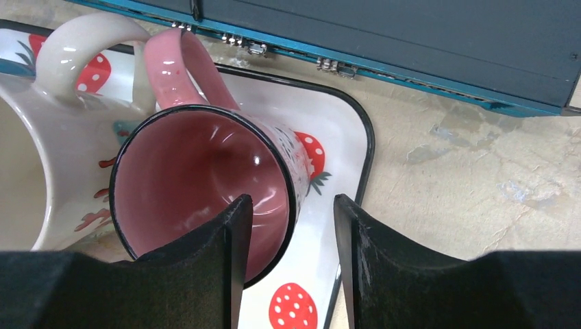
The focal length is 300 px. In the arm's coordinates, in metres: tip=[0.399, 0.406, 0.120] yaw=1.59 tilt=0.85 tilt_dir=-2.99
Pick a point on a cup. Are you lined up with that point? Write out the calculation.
Cup: at (61, 123)
Spot straight below the gripper: (292, 199)
Offset right in the picture ≈ -0.093 m
Offset up in the picture ≈ 0.037 m
Picture right, in the arm's axes = (cos(yaw), sin(yaw)) = (cos(1.59), sin(1.59)) = (-0.019, 1.000)
Picture up, in the arm's axes = (-sin(yaw), cos(yaw)) = (-1.000, -0.019)
Move = offset right × picture right + offset up × picture up = -0.093 × (-0.019, 1.000) + 0.037 × (-1.000, -0.019) = (-0.035, -0.094) m
Target = tip + move = (0.399, 0.406) + (-0.035, -0.094) = (0.364, 0.312) m
Distance to move = √((-0.035)² + (-0.094)²) = 0.100 m
Lined up (within 0.02 m)? 0.100 ≥ 0.02, so no
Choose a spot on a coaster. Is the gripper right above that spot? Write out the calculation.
Coaster: at (289, 301)
Spot straight below the gripper: (292, 199)
Offset right in the picture ≈ -0.019 m
Offset up in the picture ≈ -0.107 m
Picture right, in the arm's axes = (cos(yaw), sin(yaw)) = (cos(1.59), sin(1.59)) = (-0.019, 1.000)
Picture up, in the arm's axes = (-sin(yaw), cos(yaw)) = (-1.000, -0.019)
Move = offset right × picture right + offset up × picture up = -0.019 × (-0.019, 1.000) + (-0.107) × (-1.000, -0.019) = (0.107, -0.017) m
Target = tip + move = (0.399, 0.406) + (0.107, -0.017) = (0.506, 0.389) m
Distance to move = √(0.107² + (-0.017)²) = 0.108 m
Lined up (within 0.02 m)? 0.108 ≥ 0.02, so no
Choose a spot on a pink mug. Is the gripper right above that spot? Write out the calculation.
Pink mug: at (206, 153)
Spot straight below the gripper: (292, 199)
Offset right in the picture ≈ -0.059 m
Offset up in the picture ≈ 0.023 m
Picture right, in the arm's axes = (cos(yaw), sin(yaw)) = (cos(1.59), sin(1.59)) = (-0.019, 1.000)
Picture up, in the arm's axes = (-sin(yaw), cos(yaw)) = (-1.000, -0.019)
Move = offset right × picture right + offset up × picture up = -0.059 × (-0.019, 1.000) + 0.023 × (-1.000, -0.019) = (-0.022, -0.059) m
Target = tip + move = (0.399, 0.406) + (-0.022, -0.059) = (0.377, 0.347) m
Distance to move = √((-0.022)² + (-0.059)²) = 0.063 m
Lined up (within 0.02 m)? 0.063 ≥ 0.02, so no
